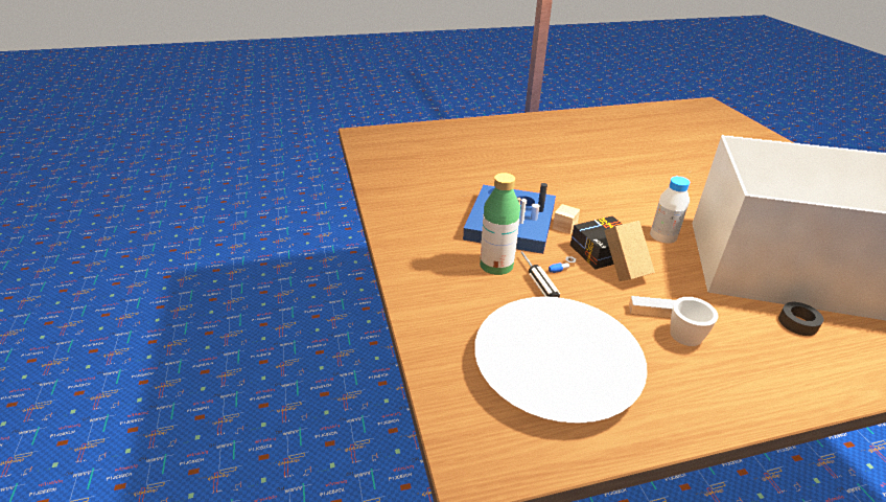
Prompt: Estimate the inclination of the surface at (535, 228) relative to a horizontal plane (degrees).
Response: 0°.

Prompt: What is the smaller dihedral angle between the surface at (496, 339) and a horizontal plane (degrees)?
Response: 25°.

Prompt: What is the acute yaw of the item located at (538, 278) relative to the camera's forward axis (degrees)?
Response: 18°.

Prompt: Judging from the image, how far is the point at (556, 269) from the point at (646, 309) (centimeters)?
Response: 15.0 cm.

